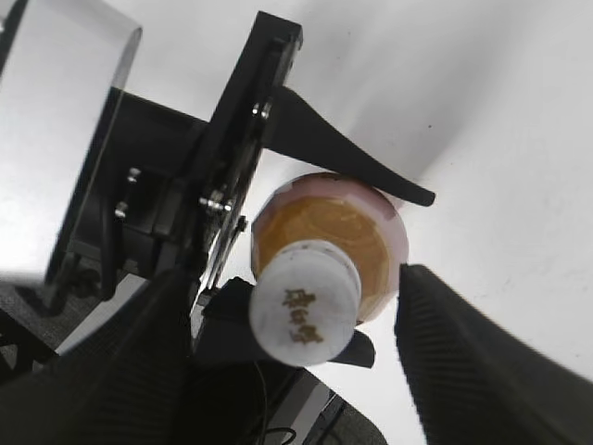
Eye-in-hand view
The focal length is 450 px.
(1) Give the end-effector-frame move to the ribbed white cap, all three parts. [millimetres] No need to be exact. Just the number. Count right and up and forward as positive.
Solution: [3, 6, -7]
